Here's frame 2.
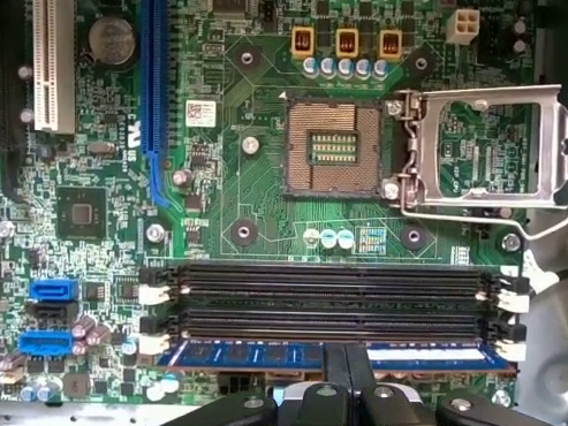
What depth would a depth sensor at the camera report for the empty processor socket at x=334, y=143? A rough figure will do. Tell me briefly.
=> The depth is 20 centimeters.
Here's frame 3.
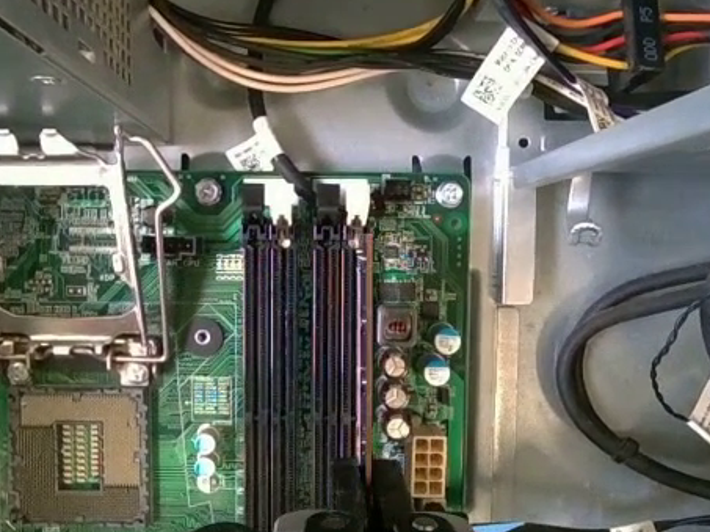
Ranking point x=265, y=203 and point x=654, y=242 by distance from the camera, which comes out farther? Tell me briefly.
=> Point x=654, y=242 is further away.
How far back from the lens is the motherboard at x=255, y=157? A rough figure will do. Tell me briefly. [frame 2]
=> It's 20 centimeters away.
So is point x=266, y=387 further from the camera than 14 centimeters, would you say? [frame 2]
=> yes
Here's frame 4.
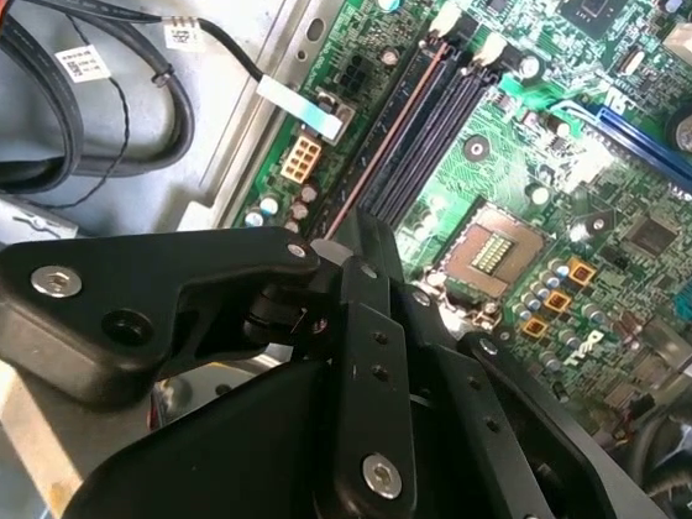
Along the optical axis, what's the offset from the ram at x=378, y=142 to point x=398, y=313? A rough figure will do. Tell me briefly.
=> I'd say -7 centimeters.
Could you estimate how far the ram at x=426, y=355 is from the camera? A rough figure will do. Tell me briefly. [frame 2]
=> I'd say 18 centimeters.
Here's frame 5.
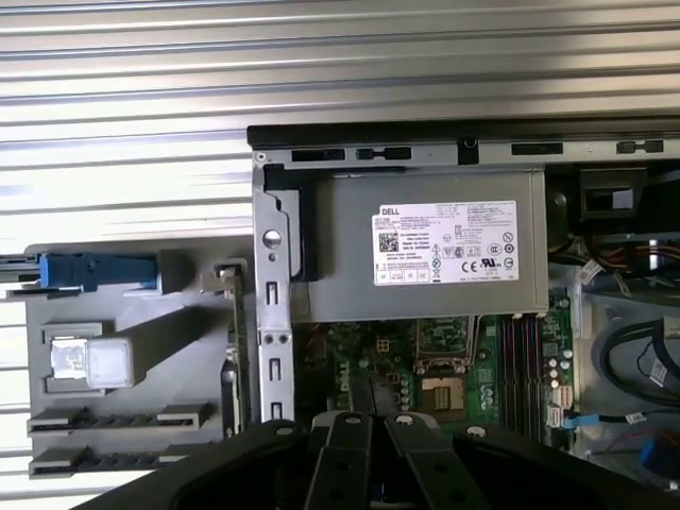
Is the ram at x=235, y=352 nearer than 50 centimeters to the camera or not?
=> yes
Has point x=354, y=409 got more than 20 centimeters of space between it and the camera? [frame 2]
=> no
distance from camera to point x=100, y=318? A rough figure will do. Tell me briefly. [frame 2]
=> Close to 21 centimeters.
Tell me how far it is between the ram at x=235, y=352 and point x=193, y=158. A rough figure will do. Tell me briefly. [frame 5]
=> Somewhere around 18 centimeters.
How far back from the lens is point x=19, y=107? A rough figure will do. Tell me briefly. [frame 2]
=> Maybe 20 centimeters.
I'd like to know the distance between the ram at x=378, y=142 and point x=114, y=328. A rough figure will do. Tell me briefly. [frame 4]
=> Around 14 centimeters.
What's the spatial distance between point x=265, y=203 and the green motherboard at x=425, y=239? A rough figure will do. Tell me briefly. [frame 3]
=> Straight line: 5 centimeters.
